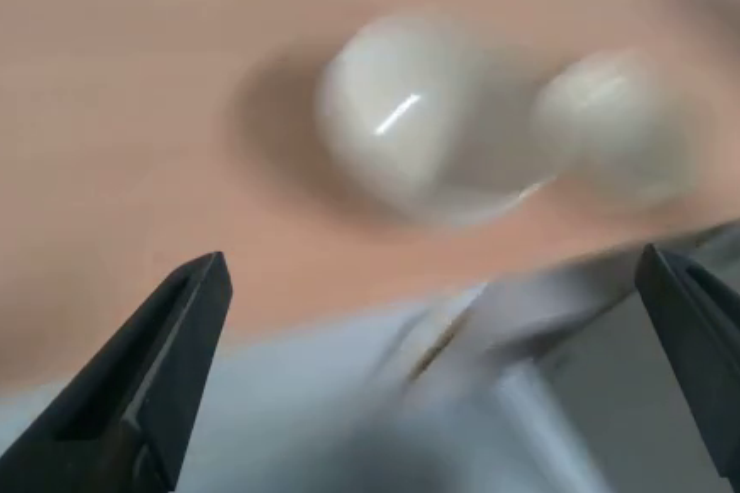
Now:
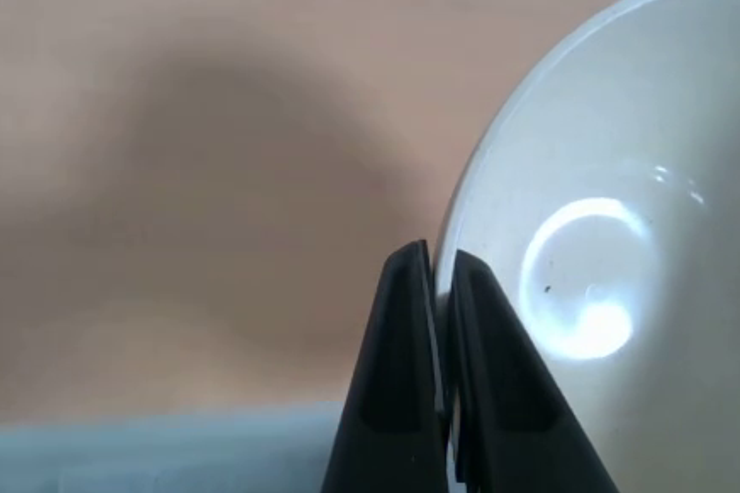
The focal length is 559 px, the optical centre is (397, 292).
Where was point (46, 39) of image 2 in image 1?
[60, 96]
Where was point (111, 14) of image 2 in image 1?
[103, 68]
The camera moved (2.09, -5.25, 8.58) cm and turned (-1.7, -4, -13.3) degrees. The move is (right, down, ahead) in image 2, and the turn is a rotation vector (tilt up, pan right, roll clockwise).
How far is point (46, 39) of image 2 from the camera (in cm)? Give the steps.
In image 1: (60, 96)
Lens distortion: small
Without the rotation = (60, 96) rotated by (1.7, 4, 13.3) degrees = (161, 18)
Shift in x = 161 - 46 = 115 px
Pixels from centre = 161 - 397 = -236 px
Depth = (focal length · move right - pixels from centre · move ahead) / shift = (559 · 2.09 - (-236) · 8.58) / 115 = (1168.31 - (-2024.88)) / 115 = 3193.19 / 115 = 27.8 cm
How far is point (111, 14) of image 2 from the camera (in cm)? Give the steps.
In image 1: (103, 68)
Lens distortion: small
Without the rotation = (103, 68) rotated by (1.7, 4, 13.3) degrees = (207, -1)
Shift in x = 207 - 111 = 96 px
Pixels from centre = 207 - 397 = -190 px
Depth = (focal length · move right - pixels from centre · move ahead) / shift = (559 · 2.09 - (-190) · 8.58) / 96 = (1168.31 - (-1630.2)) / 96 = 2798.51 / 96 = 29.2 cm
